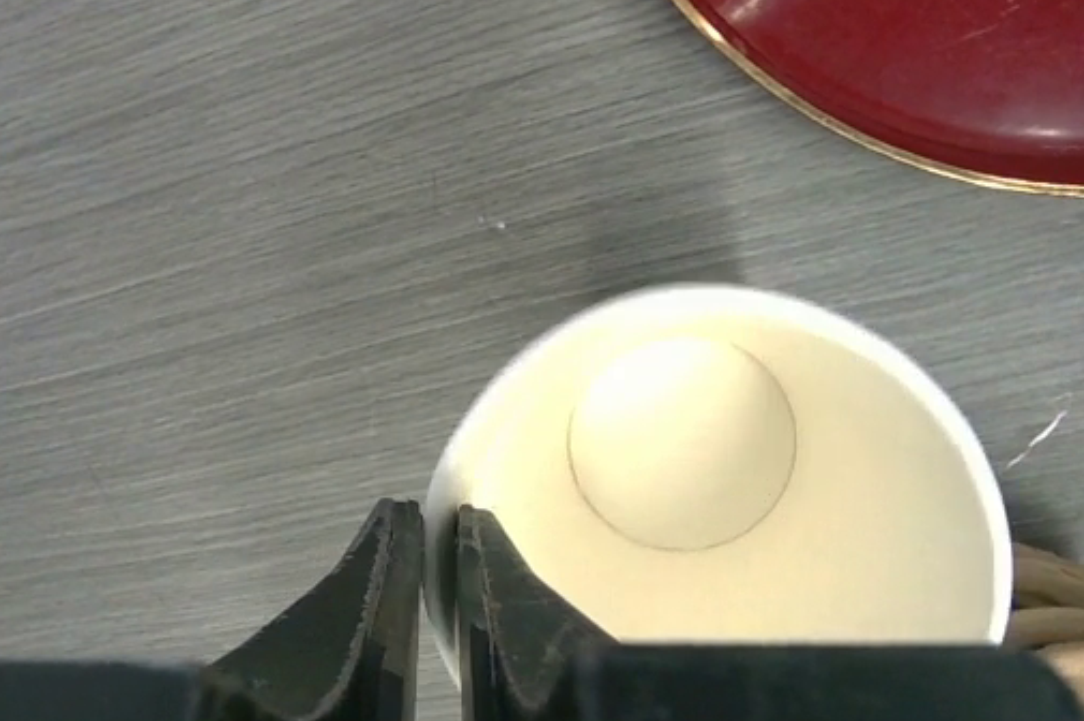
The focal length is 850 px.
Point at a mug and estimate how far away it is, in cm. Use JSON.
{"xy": [713, 462], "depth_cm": 18.6}
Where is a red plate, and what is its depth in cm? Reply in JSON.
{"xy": [964, 39], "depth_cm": 22.6}
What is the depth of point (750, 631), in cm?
17.5
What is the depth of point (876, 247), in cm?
24.7
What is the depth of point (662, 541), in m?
0.20
